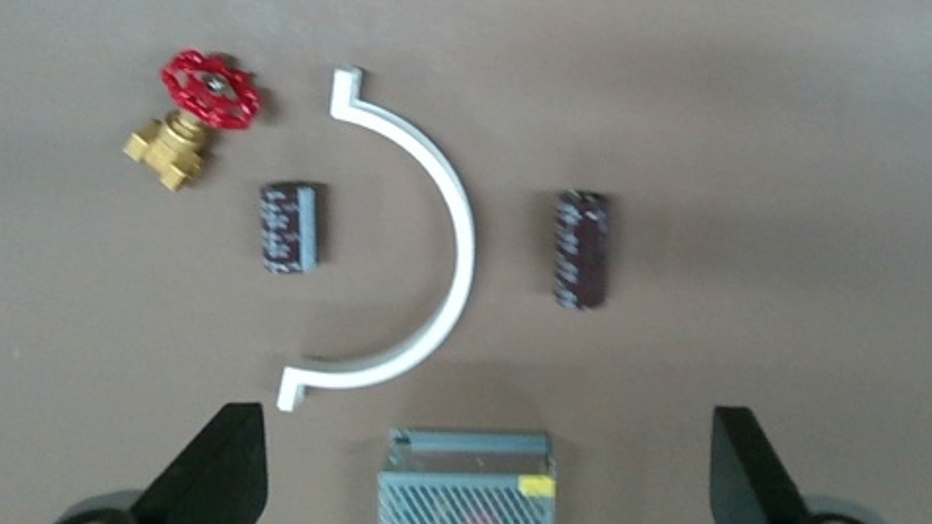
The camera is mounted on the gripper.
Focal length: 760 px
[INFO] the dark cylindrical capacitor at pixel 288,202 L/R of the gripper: left
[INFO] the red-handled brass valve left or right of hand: left
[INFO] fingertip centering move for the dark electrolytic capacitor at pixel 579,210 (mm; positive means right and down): [33, -14]
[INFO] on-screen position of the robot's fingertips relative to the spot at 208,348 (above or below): below
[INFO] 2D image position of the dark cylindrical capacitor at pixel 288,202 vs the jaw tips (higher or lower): higher
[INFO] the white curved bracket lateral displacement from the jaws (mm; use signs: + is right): -101
